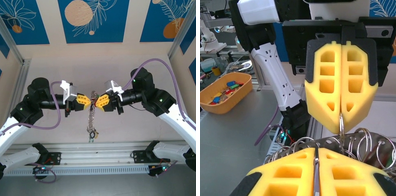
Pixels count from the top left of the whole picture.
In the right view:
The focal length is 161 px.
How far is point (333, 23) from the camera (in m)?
0.134
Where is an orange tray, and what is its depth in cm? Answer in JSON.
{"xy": [221, 104], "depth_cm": 64.5}
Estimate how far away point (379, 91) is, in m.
0.796
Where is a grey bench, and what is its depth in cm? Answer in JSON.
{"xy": [225, 143], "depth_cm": 56.9}
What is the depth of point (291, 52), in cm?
15.3
